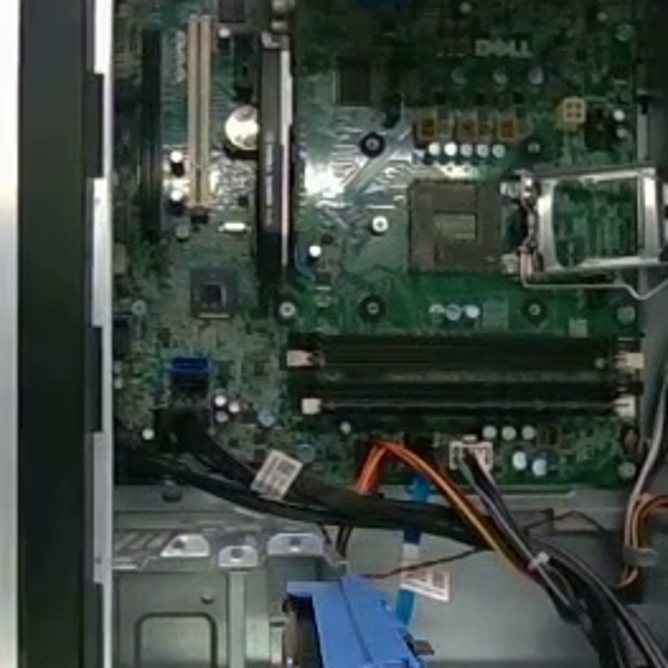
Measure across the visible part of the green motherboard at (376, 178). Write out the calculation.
Actual size ≈ 19.9 cm
Edge pixels: (363, 439), (385, 11)
Size in the image = √((385 - 363)² + (439 - 11)²) = 429 px
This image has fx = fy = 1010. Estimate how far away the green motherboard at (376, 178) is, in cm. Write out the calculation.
Distance = focal length × actual size / size in the image = 1010 × 19.9 / 429 = 46.9 cm
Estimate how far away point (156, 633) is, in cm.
46.7
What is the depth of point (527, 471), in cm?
46.4
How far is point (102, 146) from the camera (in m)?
0.304
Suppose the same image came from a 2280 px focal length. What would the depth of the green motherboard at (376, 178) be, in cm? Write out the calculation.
Distance = focal length × actual size / size in the image = 2280 × 19.9 / 429 = 105.8 cm
